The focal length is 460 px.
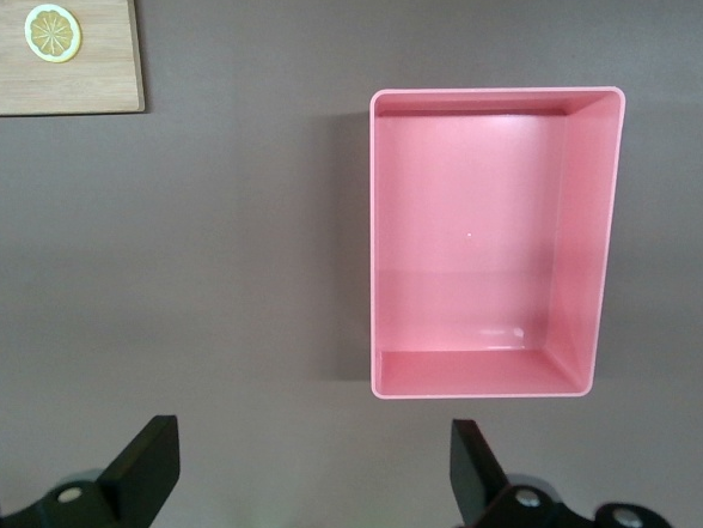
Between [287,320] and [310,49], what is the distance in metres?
0.324

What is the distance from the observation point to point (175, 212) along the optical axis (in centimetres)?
56.2

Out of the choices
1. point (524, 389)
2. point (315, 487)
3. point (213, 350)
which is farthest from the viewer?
point (315, 487)

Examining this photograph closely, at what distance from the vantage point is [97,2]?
49.6cm

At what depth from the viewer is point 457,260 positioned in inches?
22.45

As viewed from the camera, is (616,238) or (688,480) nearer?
(616,238)

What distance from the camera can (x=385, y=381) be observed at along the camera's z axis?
532 millimetres

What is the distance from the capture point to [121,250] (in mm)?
574

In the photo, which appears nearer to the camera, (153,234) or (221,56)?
(221,56)

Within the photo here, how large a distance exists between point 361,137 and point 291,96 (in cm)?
9.3

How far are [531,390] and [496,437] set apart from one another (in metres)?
0.159

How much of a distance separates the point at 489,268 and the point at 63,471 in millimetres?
651

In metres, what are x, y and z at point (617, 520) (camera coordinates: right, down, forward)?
(0.055, 0.053, 0.095)

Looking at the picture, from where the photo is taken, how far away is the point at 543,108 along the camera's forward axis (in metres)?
0.521

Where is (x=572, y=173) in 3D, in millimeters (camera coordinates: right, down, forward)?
(253, -104, 528)

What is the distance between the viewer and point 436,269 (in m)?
0.574

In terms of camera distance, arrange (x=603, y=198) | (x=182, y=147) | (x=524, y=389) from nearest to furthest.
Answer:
1. (x=603, y=198)
2. (x=524, y=389)
3. (x=182, y=147)

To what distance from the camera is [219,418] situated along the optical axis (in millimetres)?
629

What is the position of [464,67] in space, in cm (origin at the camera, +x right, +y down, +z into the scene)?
(12.8, -22.1, 51.8)

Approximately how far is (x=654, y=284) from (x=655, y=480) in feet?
0.944

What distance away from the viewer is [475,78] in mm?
521

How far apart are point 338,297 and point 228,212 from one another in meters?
0.171

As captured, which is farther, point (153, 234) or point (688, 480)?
point (688, 480)
